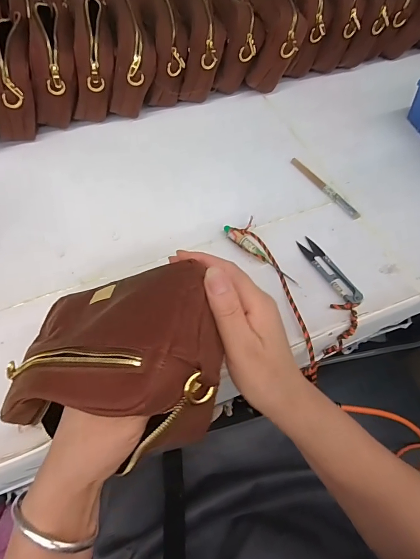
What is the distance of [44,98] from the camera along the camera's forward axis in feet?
1.673

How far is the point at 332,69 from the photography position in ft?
1.958

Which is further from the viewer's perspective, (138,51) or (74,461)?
(138,51)

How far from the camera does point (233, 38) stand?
1.677ft

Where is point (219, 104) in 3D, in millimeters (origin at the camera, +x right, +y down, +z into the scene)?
(17, -301, 581)

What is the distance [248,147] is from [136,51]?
8.36 inches

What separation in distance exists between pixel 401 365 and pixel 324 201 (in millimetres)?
953

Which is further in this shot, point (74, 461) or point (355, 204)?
point (355, 204)

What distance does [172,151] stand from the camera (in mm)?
548

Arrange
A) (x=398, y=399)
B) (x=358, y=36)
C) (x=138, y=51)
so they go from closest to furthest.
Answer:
(x=138, y=51)
(x=358, y=36)
(x=398, y=399)

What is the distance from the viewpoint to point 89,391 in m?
0.217

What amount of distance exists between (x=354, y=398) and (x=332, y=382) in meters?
0.086

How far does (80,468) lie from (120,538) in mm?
305

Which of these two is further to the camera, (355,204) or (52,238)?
(355,204)

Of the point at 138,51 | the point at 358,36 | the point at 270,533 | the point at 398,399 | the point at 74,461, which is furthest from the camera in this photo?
the point at 398,399

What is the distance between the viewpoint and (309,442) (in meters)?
0.257

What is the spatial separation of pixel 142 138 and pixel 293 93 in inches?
11.21

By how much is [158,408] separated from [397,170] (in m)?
0.520

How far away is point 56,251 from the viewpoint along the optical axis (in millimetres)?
443

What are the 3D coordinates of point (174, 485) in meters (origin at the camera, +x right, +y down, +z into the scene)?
(-0.044, 0.261, 0.466)

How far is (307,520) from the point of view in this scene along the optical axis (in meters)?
0.414

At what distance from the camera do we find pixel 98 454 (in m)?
0.229

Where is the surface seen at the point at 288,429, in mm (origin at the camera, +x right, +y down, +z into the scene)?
(57, 106, 255)
